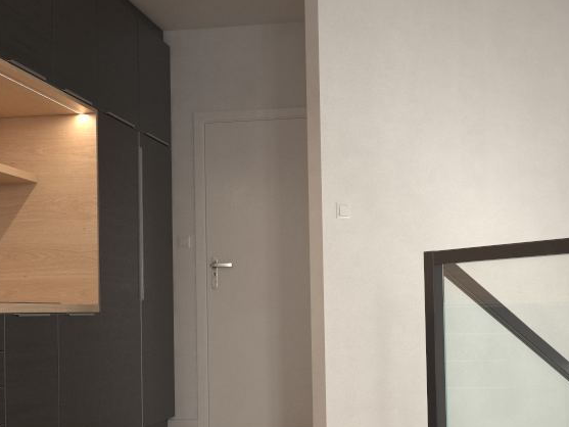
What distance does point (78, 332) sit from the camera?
15.1 feet

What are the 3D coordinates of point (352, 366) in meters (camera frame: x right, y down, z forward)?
(0.33, 0.73, 4.30)

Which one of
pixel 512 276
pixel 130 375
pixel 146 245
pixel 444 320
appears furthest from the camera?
pixel 146 245

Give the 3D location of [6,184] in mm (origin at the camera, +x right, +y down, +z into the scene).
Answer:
(-1501, -152, 5045)

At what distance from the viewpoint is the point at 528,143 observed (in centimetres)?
514

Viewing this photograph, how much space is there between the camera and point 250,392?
5892 mm

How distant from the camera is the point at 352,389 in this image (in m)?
4.29

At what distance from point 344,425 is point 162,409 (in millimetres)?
1860

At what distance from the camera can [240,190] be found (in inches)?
238

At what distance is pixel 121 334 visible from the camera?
16.9ft

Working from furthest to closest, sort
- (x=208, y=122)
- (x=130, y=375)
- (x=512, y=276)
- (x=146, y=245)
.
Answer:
(x=208, y=122) > (x=146, y=245) > (x=130, y=375) > (x=512, y=276)

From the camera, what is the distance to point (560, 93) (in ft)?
17.5

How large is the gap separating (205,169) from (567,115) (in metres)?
2.35

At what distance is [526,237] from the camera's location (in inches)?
199

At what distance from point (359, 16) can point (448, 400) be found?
2.10m

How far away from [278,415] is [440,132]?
7.28 ft

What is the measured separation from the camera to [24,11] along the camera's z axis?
167 inches

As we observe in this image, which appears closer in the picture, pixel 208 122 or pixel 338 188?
pixel 338 188

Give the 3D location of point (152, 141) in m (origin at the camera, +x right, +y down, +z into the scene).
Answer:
(-0.83, -0.45, 5.82)

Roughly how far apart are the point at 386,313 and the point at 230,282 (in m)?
1.77

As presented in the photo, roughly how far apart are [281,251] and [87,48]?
183cm

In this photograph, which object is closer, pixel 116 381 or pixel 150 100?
pixel 116 381

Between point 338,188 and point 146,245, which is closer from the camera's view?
point 338,188
